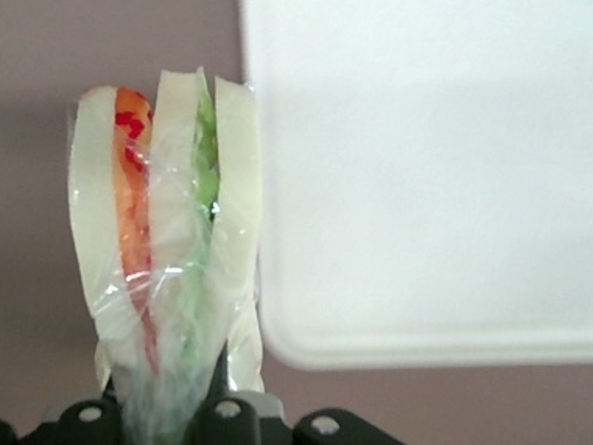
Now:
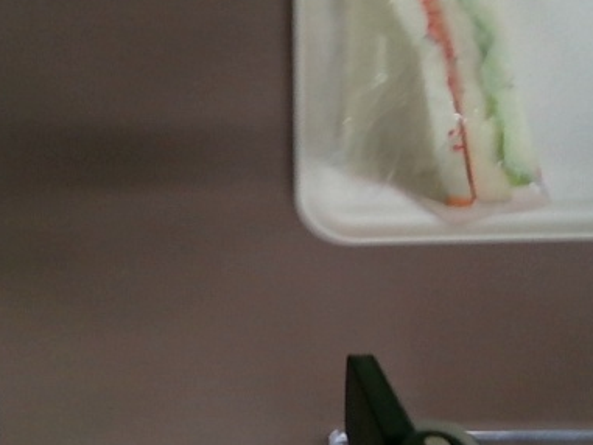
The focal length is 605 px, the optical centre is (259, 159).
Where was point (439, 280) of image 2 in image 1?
[410, 393]
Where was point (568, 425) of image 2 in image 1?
out of view
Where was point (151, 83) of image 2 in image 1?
hidden
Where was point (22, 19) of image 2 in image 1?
[36, 154]
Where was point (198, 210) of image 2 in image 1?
hidden
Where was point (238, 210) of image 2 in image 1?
hidden
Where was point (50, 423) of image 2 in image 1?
out of view
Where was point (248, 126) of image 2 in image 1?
hidden
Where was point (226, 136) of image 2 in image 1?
hidden
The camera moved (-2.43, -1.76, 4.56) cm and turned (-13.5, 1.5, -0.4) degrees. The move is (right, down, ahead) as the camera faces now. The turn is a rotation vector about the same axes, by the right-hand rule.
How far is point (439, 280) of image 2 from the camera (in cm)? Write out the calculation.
In image 1: (410, 393)
Lens distortion: small
With the camera's turn undone = (410, 393) rotated by (13.5, -1.5, 0.4) degrees = (384, 240)
Shift in x = 384 - 439 = -55 px
Pixels from centre = 384 - 259 = 125 px
Depth = (focal length * move right - pixels from centre * move ahead) / shift = (605 * (-2.43) - 125 * 4.56) / (-55) = (-1470.15 - 570) / (-55) = -2040.15 / (-55) = 37.1 cm
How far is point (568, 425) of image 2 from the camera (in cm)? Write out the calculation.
In image 1: out of view, so can't triangulate
Estimated depth: about 42.3 cm
